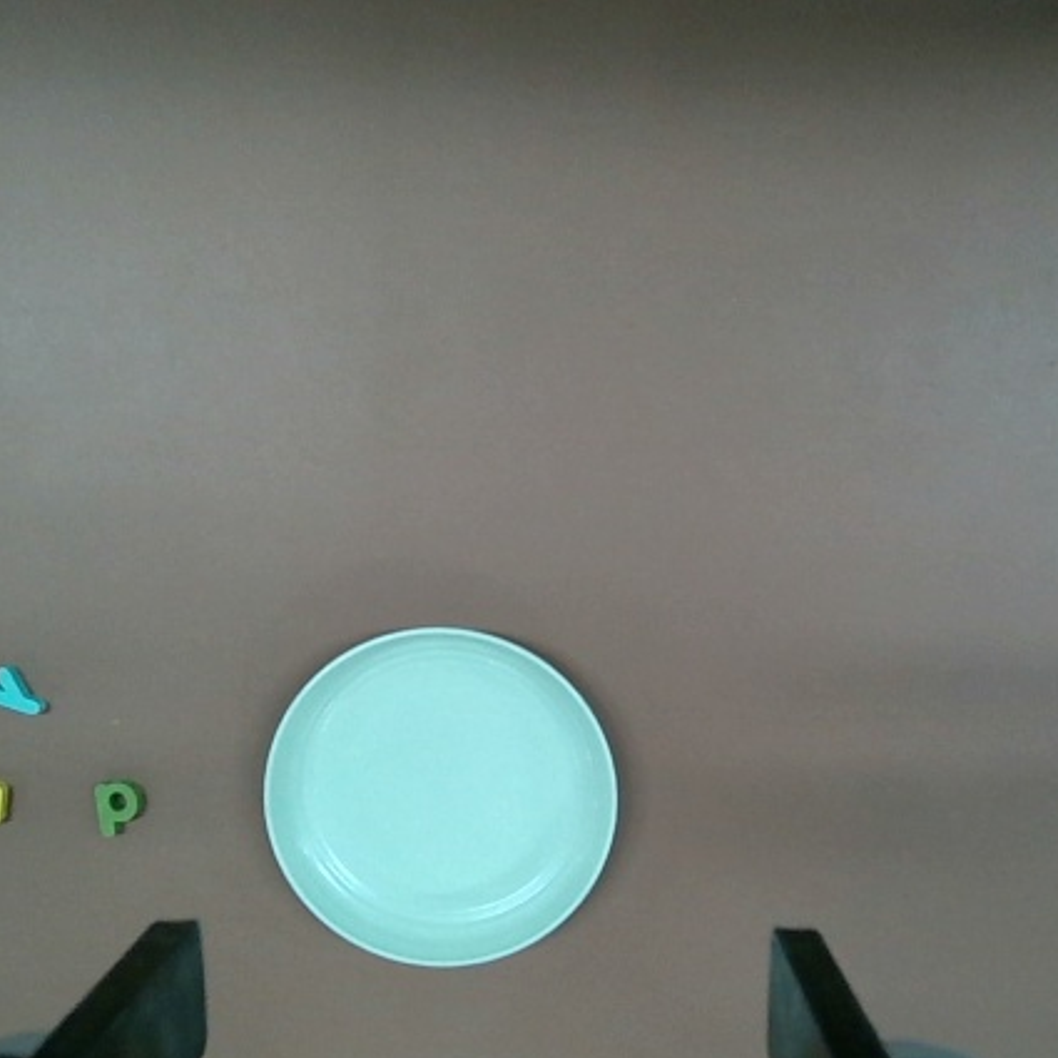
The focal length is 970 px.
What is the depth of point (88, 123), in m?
0.519
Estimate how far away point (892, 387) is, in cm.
53.5
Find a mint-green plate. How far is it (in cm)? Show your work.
Location: (439, 770)
Endpoints: (265, 796), (616, 796)
Span in the image = 616 - 265 = 351 px
Actual span ~ 19.8 cm
Distance = focal length * actual span / span in the image = 970 * 19.8 / 351 = 54.7 cm
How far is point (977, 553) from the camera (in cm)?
54.7
